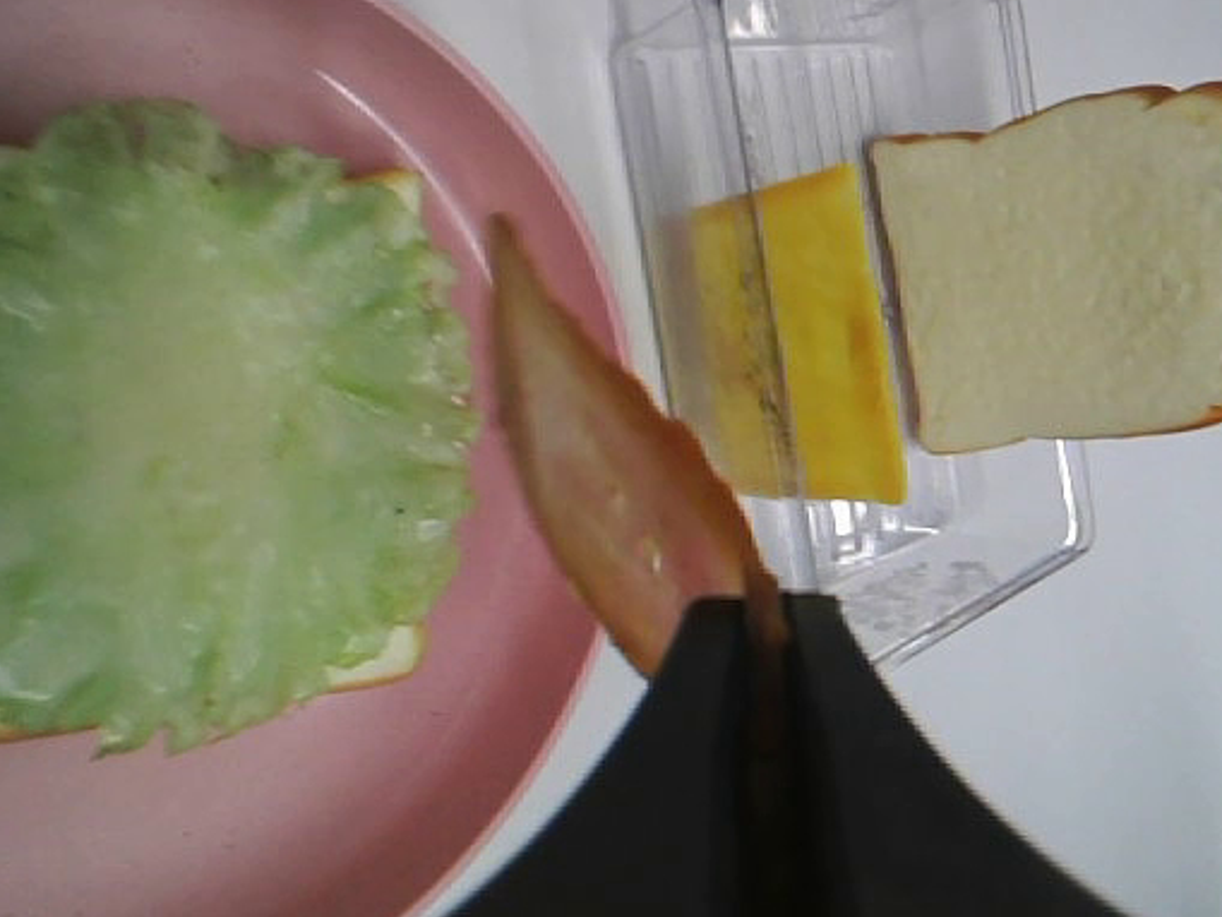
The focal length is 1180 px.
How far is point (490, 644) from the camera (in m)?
0.274
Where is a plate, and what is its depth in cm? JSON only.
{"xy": [234, 867], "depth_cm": 23.6}
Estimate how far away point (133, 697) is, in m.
0.205
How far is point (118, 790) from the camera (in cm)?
22.5
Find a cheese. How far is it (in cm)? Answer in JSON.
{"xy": [841, 435], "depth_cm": 27.8}
